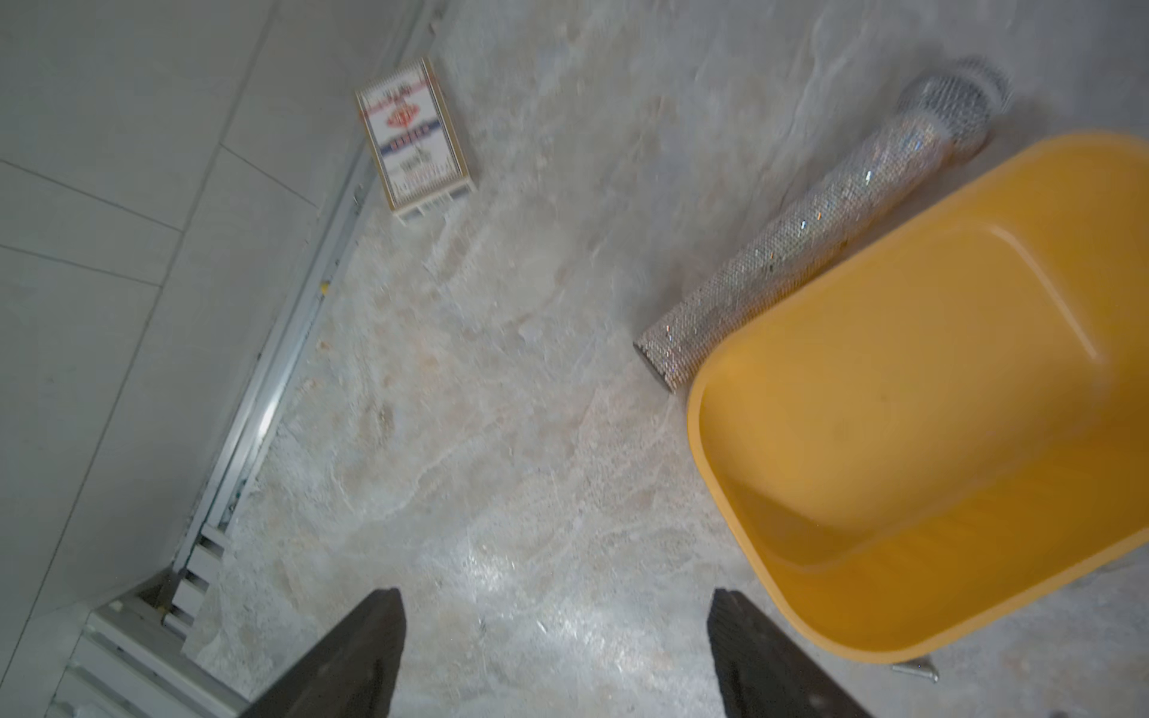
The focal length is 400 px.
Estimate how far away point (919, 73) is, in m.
0.251
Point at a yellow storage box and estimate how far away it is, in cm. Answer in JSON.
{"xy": [920, 385], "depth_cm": 24.2}
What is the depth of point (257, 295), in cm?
32.0
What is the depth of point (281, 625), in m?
0.292
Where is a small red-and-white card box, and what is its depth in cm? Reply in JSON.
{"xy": [413, 139], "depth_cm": 27.1}
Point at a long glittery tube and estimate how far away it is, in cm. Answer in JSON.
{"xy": [802, 237], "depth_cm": 22.8}
